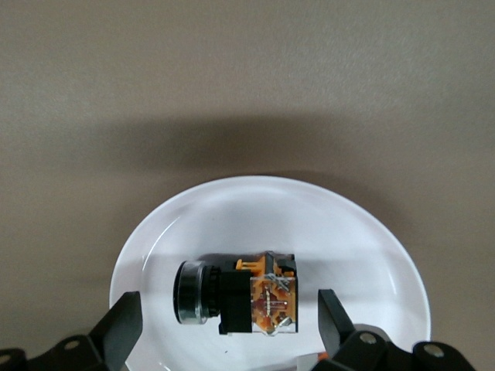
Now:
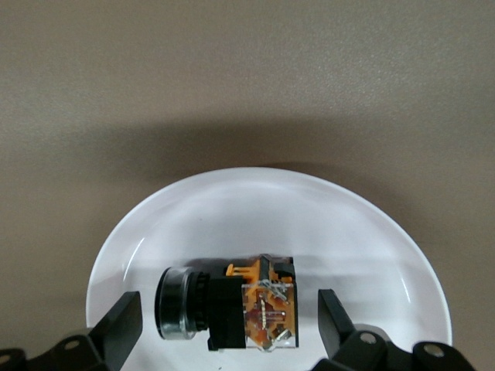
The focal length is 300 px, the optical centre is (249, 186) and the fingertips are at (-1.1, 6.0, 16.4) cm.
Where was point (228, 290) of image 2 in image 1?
[237, 282]
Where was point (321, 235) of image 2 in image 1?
[319, 234]
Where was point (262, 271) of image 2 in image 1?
[267, 266]
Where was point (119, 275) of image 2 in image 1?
[139, 266]
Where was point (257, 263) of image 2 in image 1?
[263, 258]
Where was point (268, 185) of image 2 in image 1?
[273, 190]
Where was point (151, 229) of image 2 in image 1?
[169, 226]
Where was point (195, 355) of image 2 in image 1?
[204, 339]
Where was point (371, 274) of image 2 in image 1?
[363, 270]
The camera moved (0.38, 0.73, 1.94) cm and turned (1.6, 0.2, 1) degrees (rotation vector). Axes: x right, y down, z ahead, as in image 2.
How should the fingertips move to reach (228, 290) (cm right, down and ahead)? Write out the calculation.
Match in image 1: (237, 282)
Lens distortion: small
With the camera's turn undone = (237, 282) rotated by (-1.6, -0.2, -1) degrees = (238, 292)
Disparity in x = 238 − 228 = 10 px
Pixels from centre = 238 − 249 = -11 px
Depth = (focal length × move right − pixels from centre × move ahead) / disparity = (300 × 0.38 − (-11) × 1.94) / 10 = (114 − (-21.34)) / 10 = 135.34 / 10 = 13.5 cm
Right of the camera = (x − centre x) × depth / focal length = (228 − 249) × 13.5 / 300 = -0.9 cm
Down from the camera = (y − centre y) × depth / focal length = (290 − 186) × 13.5 / 300 = 4.7 cm
From the fingertips = (right, down, depth) − fingertips = (-0.9, 4.7, 13.5) − (-1.1, 6.0, 16.4) = (0.2, -1.3, -2.9) cm
Between the fingers? maybe
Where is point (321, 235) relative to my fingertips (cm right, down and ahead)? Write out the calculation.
Match in image 1: (319, 234)
Lens distortion: small
With the camera's turn undone = (319, 234) rotated by (-1.6, -0.2, -1) degrees = (319, 241)
Disparity in y = 241 − 235 = 6 px, too small to triangulate
Depth ≈ 15.0 cm
Right of the camera = (x − centre x) × depth / focal length = (321 − 249) × 15.0 / 300 = 3.6 cm
Down from the camera = (y − centre y) × depth / focal length = (235 − 186) × 15.0 / 300 = 2.5 cm
From the fingertips = (right, down, depth) − fingertips = (3.6, 2.5, 15.0) − (-1.1, 6.0, 16.4) = (4.7, -3.5, -1.4) cm
Between the fingers? no
